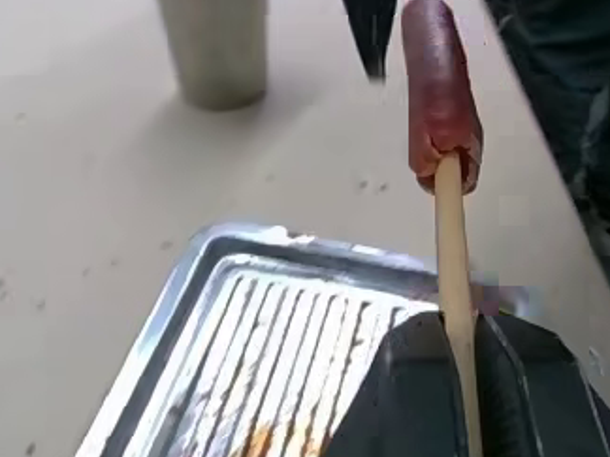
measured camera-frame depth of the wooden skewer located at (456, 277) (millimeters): 103
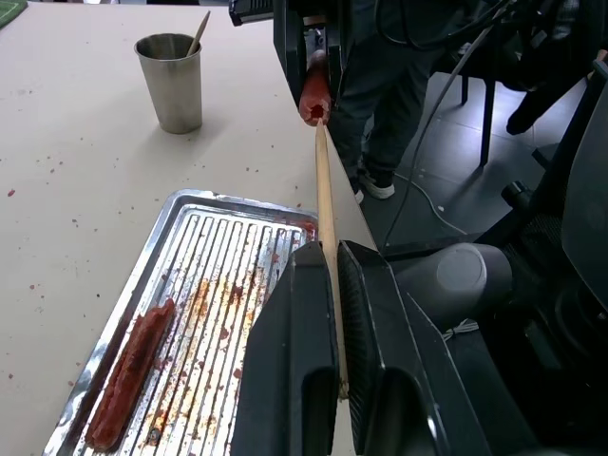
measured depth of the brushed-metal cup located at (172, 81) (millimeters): 365
